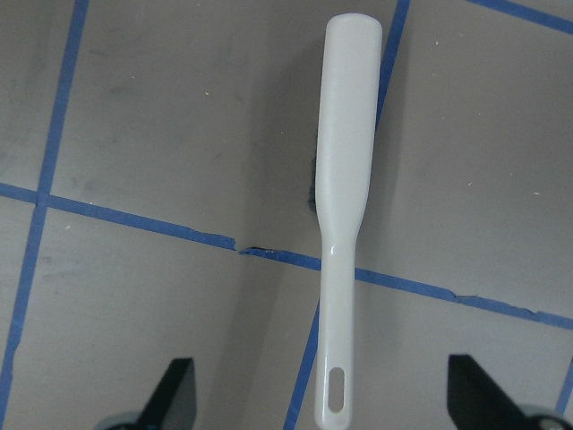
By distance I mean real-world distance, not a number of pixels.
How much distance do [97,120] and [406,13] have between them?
10.03 inches

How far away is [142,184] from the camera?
0.328 metres

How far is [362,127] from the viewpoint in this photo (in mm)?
276

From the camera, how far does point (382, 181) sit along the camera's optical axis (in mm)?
339

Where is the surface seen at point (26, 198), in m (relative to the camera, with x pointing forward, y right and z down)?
(0.323, -0.208, -0.011)

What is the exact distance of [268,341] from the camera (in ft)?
1.149

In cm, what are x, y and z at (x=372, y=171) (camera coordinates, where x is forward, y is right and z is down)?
(33.8, 6.5, -3.3)

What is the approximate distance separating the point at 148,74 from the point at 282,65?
0.104 metres

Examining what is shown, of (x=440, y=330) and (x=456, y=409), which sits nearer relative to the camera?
(x=456, y=409)

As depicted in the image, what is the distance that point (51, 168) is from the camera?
32.2 cm

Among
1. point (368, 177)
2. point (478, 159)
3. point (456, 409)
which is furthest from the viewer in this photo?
point (478, 159)

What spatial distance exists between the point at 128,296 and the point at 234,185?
0.125 meters

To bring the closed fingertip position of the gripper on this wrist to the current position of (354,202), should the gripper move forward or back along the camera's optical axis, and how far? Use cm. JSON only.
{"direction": "forward", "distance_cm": 12.1}

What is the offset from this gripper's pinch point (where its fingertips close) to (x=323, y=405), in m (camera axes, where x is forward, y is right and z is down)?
(0.112, 0.010, 0.067)

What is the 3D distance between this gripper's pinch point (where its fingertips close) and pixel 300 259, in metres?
0.185

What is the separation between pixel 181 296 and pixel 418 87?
0.843ft

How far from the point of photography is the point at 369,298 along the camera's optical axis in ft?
1.153

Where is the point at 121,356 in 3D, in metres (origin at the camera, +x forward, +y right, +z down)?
(0.344, -0.142, 0.120)

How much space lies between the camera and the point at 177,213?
0.332 m

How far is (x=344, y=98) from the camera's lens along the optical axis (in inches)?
10.81

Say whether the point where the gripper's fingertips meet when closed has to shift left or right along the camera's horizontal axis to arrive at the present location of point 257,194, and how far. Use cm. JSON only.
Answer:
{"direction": "left", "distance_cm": 3.9}

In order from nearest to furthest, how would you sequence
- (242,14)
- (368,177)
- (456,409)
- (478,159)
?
(456,409), (368,177), (242,14), (478,159)

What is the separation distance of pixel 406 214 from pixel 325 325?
0.122 meters

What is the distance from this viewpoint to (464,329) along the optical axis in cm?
36.0

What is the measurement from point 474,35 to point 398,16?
0.064m

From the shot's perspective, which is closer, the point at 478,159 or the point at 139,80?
the point at 139,80
